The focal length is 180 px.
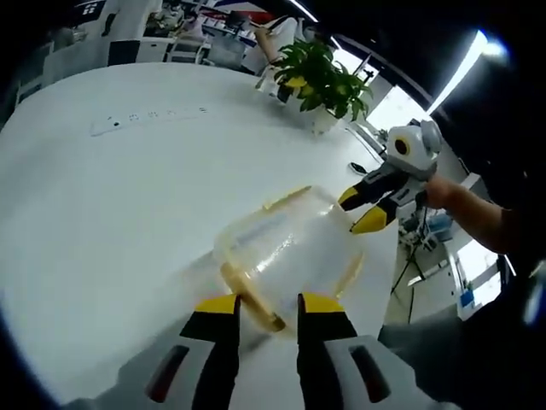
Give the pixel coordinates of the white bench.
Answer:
(111, 205)

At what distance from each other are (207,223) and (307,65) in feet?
1.80

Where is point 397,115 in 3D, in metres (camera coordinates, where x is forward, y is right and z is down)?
(3.647, 3.562, -2.692)

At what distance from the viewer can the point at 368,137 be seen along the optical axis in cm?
300.4

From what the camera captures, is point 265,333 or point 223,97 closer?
point 265,333

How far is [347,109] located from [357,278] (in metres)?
0.55

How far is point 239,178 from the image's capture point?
0.928 ft

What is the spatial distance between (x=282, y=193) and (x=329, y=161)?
0.30m

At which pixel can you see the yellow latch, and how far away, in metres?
(252, 299), 0.112 metres

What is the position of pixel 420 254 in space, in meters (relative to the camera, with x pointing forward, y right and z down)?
(2.877, 3.271, 0.940)

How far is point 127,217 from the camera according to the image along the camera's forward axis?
0.513 ft

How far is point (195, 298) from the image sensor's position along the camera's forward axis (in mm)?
151

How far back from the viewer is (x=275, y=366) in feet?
0.46

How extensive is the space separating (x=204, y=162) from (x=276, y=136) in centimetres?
25.4

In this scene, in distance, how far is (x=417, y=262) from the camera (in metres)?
2.65

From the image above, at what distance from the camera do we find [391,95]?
353.2cm

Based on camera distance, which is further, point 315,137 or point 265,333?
point 315,137

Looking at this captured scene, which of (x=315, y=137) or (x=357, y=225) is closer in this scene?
(x=357, y=225)

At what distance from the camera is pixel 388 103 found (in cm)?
368.5
